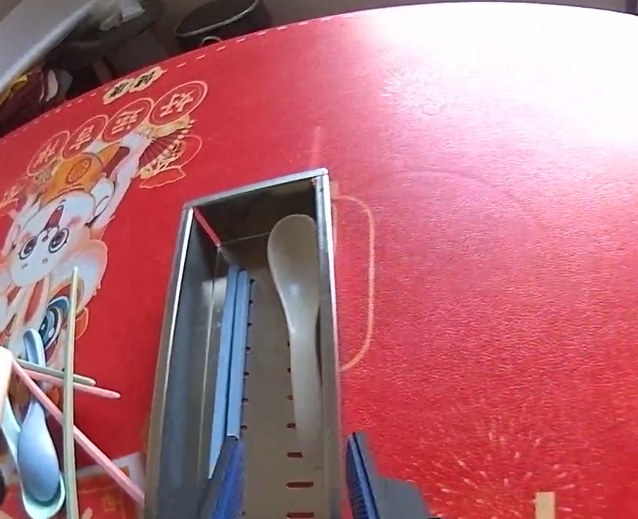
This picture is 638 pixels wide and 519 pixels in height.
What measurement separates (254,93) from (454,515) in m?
0.402

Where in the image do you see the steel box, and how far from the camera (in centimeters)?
(176, 331), 22.7 centimeters

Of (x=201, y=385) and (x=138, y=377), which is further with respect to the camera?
(x=138, y=377)

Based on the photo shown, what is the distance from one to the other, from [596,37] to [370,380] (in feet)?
1.500

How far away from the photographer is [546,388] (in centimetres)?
19.6

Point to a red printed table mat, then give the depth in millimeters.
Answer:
[546,338], 211 millimeters

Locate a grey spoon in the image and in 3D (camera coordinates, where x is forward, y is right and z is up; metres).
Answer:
[299,316], at (0.237, -0.010, -0.031)

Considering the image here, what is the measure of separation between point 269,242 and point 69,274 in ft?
0.669

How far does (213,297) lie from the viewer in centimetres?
27.1

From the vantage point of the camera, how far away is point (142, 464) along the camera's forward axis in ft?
0.736

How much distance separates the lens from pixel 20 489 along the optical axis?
232mm

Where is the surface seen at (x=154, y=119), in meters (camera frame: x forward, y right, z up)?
(0.453, -0.180, 0.165)

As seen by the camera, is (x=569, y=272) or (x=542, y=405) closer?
(x=542, y=405)

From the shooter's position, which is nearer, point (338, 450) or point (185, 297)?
point (338, 450)

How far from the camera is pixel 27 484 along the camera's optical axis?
0.212 metres

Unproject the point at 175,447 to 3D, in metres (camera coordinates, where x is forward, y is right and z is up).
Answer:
(0.197, -0.073, -0.093)

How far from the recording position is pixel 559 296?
0.223m

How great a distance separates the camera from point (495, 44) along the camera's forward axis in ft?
1.262

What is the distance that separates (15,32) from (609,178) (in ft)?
4.171

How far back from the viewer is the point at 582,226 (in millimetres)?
245
